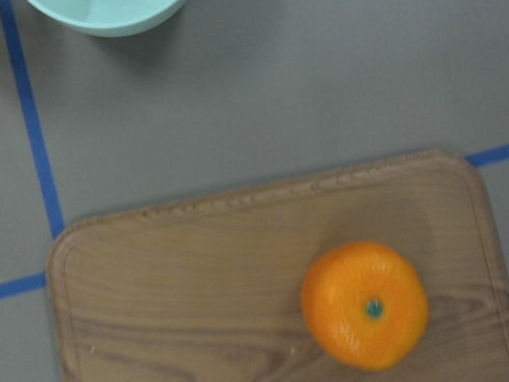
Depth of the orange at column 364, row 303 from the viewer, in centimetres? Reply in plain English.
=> In this image, the depth of the orange at column 364, row 303 is roughly 26.9 cm.
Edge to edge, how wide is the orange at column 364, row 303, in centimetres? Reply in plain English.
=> The orange at column 364, row 303 is roughly 7.1 cm across.
